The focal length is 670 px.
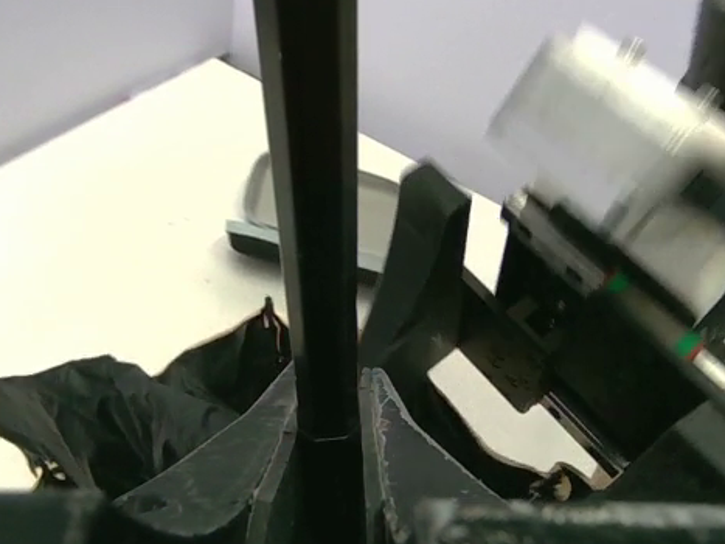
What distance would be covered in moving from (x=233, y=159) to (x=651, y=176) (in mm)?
635

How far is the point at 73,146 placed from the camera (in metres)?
0.688

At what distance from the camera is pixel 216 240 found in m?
0.637

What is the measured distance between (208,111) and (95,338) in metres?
0.347

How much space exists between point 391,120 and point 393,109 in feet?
0.046

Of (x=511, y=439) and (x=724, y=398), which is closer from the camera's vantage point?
(x=724, y=398)

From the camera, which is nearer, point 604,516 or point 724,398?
point 604,516

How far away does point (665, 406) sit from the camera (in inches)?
7.15

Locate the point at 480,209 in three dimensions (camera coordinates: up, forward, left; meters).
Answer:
(0.070, 0.757, -0.132)

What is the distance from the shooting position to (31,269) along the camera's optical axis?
566 millimetres

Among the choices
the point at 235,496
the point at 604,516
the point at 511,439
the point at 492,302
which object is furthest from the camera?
the point at 511,439

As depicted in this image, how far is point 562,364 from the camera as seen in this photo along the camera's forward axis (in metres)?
0.214

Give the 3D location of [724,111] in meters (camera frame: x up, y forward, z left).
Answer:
(0.047, 0.196, -0.105)

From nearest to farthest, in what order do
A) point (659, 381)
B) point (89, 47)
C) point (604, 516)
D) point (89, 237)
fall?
point (604, 516) < point (659, 381) < point (89, 237) < point (89, 47)

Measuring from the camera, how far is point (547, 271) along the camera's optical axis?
0.675 feet

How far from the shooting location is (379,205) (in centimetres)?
66.8

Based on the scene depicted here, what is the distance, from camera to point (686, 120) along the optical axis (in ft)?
0.431

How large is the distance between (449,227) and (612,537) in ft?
0.572

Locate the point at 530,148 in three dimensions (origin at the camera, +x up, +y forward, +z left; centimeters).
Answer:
(2.8, 15.2, -3.8)

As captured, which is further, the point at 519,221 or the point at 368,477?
the point at 519,221

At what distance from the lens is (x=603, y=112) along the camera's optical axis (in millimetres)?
138

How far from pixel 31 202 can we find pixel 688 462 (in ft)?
1.994
